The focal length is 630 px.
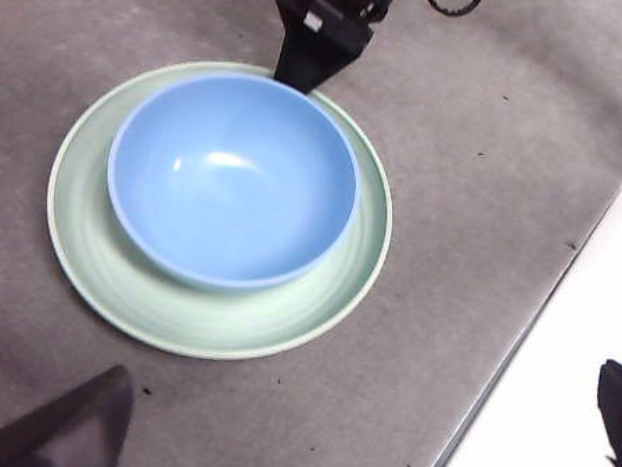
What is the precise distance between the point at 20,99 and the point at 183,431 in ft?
0.909

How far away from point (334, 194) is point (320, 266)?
52 millimetres

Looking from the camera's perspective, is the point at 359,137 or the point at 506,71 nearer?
the point at 359,137

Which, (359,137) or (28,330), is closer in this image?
(28,330)

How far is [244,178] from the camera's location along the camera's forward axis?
45.4 cm

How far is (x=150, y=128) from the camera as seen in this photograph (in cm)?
42.1

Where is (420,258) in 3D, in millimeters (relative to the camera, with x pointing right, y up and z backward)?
(78, -18, -444)

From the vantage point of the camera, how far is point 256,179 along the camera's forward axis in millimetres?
457

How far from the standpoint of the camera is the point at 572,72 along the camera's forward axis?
1.936 ft

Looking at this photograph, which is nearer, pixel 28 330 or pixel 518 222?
pixel 28 330

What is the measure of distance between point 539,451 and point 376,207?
0.195 metres

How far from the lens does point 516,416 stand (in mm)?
387

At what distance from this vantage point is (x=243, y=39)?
549 mm

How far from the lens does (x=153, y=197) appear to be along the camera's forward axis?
412mm

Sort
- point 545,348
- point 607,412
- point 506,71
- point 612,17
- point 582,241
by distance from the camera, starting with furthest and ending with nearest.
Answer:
point 612,17 → point 506,71 → point 582,241 → point 545,348 → point 607,412

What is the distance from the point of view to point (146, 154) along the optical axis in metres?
0.419

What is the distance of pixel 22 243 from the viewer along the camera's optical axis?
41.2 centimetres

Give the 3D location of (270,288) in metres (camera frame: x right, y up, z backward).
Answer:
(-0.025, -0.035, -0.404)

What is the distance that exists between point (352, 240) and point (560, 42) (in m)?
0.351

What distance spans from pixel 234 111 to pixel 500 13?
1.086 ft

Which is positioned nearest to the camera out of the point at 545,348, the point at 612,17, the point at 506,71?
the point at 545,348

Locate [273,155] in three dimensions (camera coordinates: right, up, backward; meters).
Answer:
(-0.027, 0.058, -0.469)
